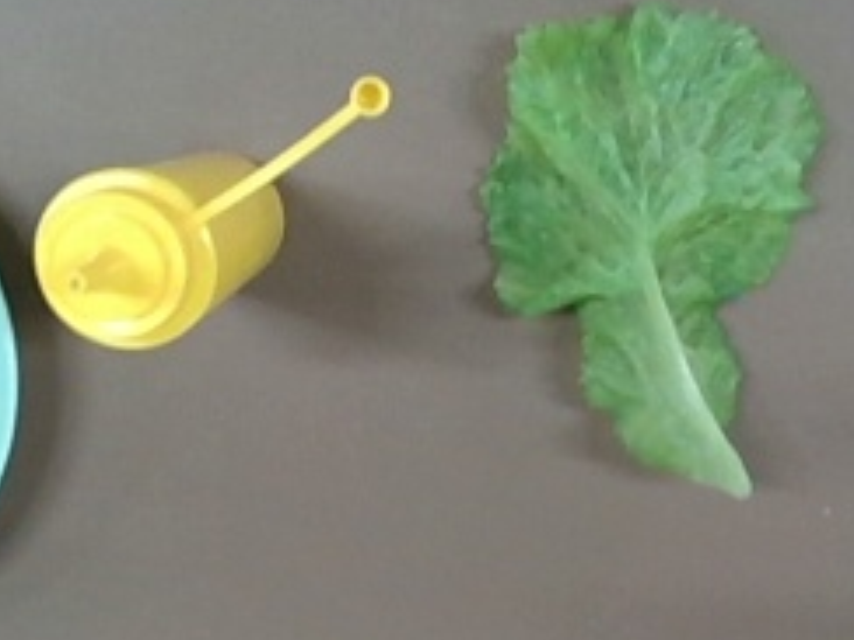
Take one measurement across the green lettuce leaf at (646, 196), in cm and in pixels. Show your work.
Physical size ≈ 13.9 cm
Endpoints: (602, 409), (685, 12)
Size in pixels = √((685 − 602)² + (409 − 12)²) = 406 px
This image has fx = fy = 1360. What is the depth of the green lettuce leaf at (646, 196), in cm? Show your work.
Distance = focal length × physical size ÷ size in pixels = 1360 × 13.9 ÷ 406 = 46.6 cm
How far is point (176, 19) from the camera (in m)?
0.47
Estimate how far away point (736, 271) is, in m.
0.48
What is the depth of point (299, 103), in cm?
47.6
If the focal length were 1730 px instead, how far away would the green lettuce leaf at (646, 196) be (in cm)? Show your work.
Distance = focal length × physical size ÷ size in pixels = 1730 × 13.9 ÷ 406 = 59.2 cm
